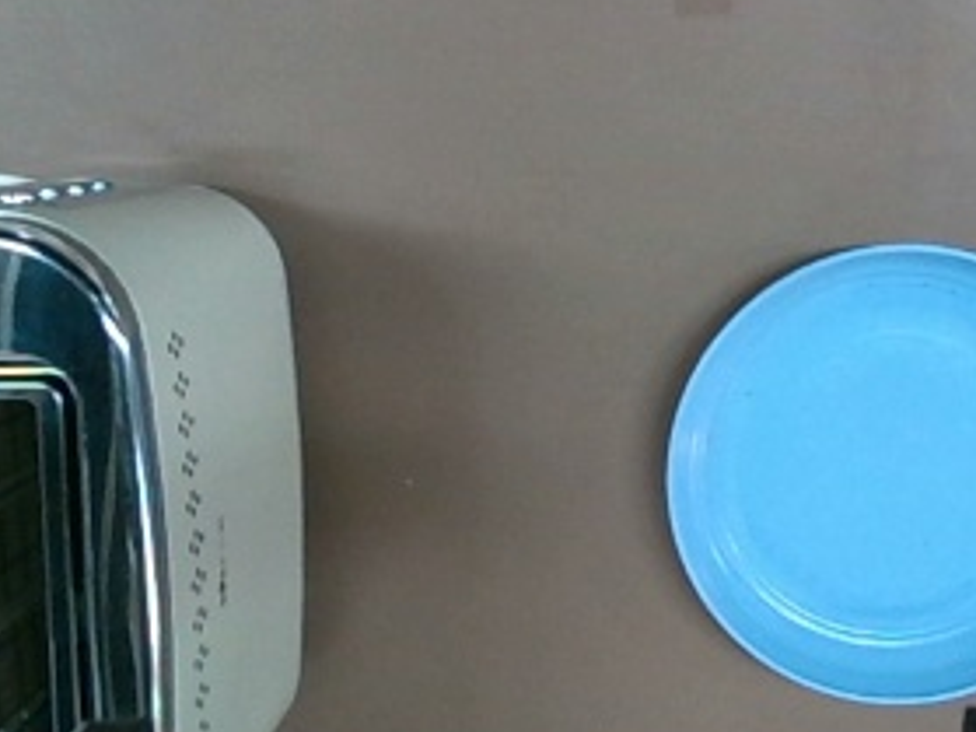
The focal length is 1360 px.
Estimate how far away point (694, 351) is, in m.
0.589
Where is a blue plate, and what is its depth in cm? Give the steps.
Position in the image: (904, 457)
Endpoints: (904, 246), (904, 702)
Size in the image = 702 - 246 = 456 px
True size ~ 19.8 cm
Depth = focal length * true size / size in the image = 1360 * 19.8 / 456 = 59.1 cm
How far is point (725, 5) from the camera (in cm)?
57.4
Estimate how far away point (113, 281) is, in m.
0.412
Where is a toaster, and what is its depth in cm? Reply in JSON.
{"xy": [64, 351], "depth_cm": 40.4}
